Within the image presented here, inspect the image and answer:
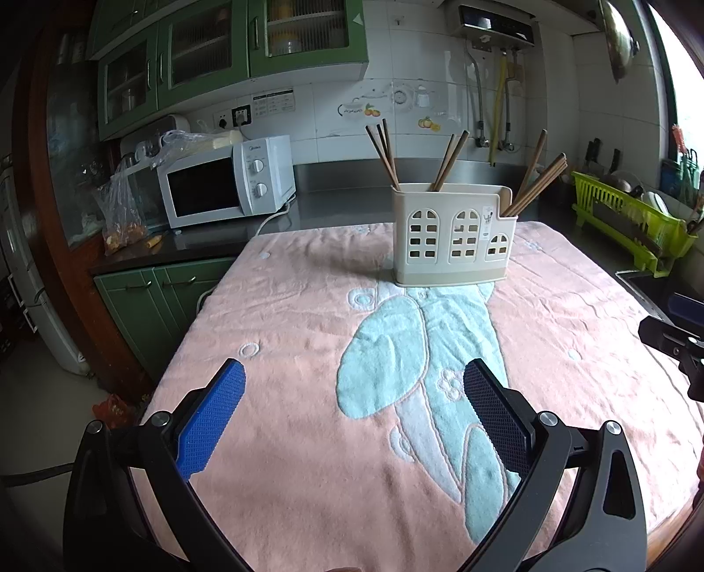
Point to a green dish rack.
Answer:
(629,219)

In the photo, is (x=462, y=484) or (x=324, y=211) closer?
(x=462, y=484)

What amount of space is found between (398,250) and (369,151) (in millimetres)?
838

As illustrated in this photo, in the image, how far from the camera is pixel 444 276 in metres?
0.39

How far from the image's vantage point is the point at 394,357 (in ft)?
0.95

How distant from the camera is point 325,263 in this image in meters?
0.48

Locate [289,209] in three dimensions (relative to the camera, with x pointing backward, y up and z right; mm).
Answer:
(-866, 250, -219)

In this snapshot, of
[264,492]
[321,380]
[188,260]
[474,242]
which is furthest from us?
[188,260]

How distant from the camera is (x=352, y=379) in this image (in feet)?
0.88

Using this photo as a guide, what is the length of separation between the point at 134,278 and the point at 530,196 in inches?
42.73

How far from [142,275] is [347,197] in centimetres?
78.6

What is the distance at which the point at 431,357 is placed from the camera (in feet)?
0.93

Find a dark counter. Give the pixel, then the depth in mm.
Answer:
[334,203], 894 mm

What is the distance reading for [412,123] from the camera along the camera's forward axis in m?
0.98

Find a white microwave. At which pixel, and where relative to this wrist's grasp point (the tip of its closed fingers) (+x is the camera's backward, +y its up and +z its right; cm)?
[224, 185], offset (-61.7, 34.7, -41.1)

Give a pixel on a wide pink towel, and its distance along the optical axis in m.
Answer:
(307, 308), 0.372 m

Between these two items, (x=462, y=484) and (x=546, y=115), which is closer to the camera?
(x=462, y=484)

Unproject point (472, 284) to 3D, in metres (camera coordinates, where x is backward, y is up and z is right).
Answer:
(-0.399, 0.001, 0.185)

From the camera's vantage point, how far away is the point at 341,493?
0.539ft

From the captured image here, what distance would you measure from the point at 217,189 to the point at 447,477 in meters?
0.91

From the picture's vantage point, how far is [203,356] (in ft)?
0.97
